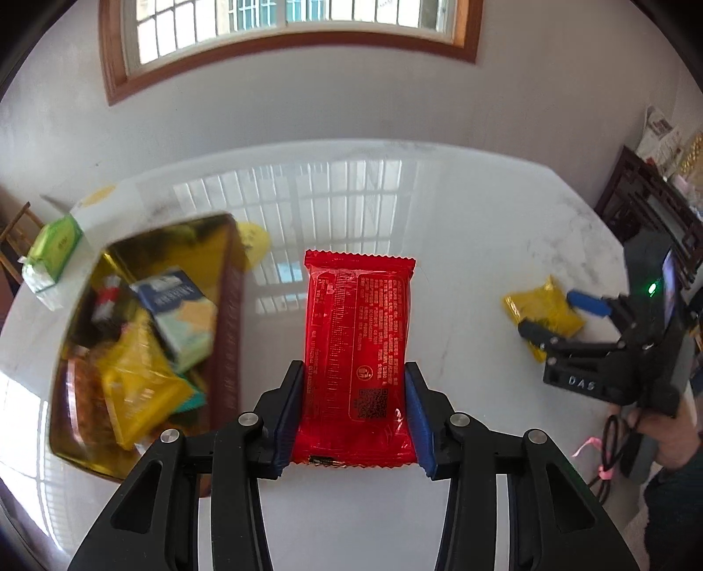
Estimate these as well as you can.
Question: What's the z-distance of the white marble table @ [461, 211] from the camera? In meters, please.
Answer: The white marble table @ [461, 211] sits about 0.330 m away.

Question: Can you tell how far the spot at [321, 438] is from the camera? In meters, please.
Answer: Maybe 0.097 m.

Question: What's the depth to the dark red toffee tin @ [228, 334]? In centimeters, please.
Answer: Looks like 17.7 cm.

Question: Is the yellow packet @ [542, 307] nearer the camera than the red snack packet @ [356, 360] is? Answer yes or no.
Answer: No.

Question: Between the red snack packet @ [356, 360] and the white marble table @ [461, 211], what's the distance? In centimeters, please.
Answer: The distance is about 29.9 cm.

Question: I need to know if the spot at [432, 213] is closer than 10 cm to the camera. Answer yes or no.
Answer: No.

